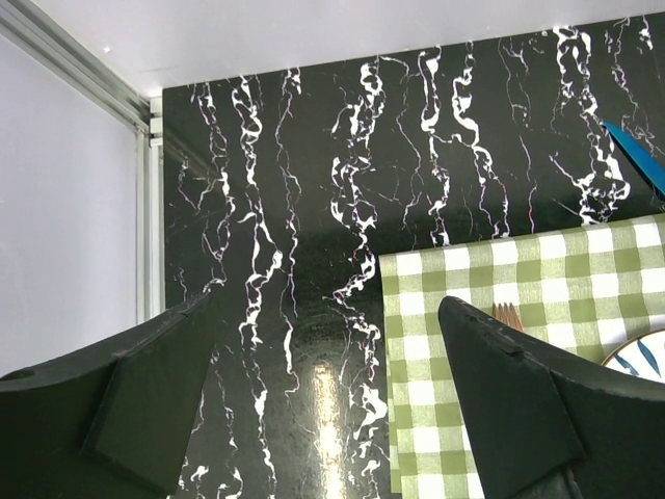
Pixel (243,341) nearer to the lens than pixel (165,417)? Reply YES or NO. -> NO
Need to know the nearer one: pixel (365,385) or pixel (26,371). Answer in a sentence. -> Pixel (26,371) is closer to the camera.
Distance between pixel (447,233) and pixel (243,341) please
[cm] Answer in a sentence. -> My estimate is 26.2 cm.
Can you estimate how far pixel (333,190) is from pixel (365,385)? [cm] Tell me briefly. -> Approximately 22.4 cm.
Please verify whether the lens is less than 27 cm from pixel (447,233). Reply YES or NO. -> NO
